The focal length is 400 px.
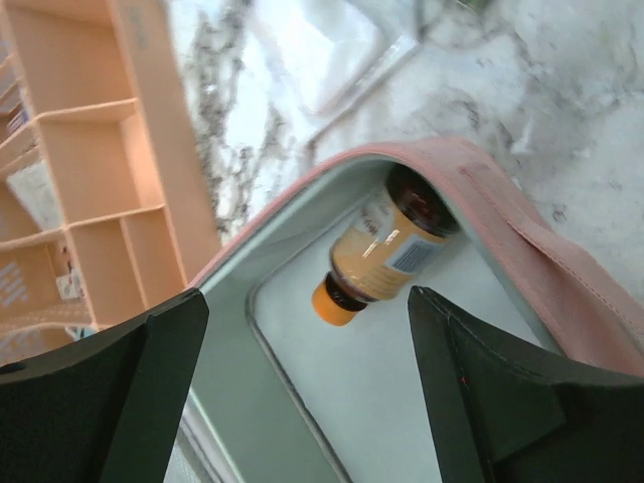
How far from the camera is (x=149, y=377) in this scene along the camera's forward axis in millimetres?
99

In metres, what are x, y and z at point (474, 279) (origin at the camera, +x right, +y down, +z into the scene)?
(0.082, 0.018, 0.217)

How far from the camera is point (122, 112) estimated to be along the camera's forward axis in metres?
0.306

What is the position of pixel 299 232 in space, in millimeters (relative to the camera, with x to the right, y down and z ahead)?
(-15, -8, 226)

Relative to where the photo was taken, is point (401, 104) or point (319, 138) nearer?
point (401, 104)

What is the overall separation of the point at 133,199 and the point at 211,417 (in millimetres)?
193

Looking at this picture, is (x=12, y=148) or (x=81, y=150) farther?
(x=12, y=148)

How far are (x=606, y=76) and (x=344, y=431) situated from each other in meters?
0.268

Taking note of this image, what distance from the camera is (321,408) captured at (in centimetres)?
30.1

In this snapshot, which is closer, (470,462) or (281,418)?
(470,462)

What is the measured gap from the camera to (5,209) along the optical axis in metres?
0.468

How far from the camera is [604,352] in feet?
0.428

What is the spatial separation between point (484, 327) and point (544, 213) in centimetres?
11.7

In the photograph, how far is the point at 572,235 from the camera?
0.186m

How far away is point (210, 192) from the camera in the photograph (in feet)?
1.066

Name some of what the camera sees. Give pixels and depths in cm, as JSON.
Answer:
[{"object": "kit", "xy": [543, 243], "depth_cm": 13.9}, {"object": "bottle", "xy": [377, 253], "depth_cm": 18.9}]

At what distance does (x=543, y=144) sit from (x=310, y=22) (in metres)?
0.135

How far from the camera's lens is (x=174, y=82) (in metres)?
0.310
